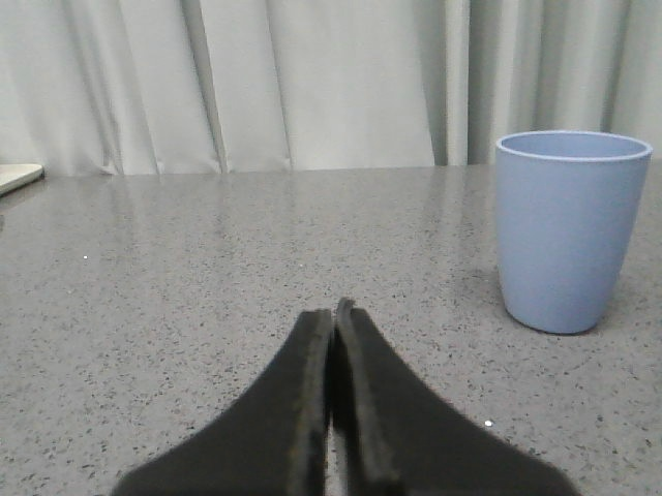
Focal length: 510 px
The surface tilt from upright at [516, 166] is 7 degrees.
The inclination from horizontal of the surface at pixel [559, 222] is 80 degrees.
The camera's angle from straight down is 68 degrees.
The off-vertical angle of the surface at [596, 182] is 8 degrees.
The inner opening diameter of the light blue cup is 7.6 centimeters.
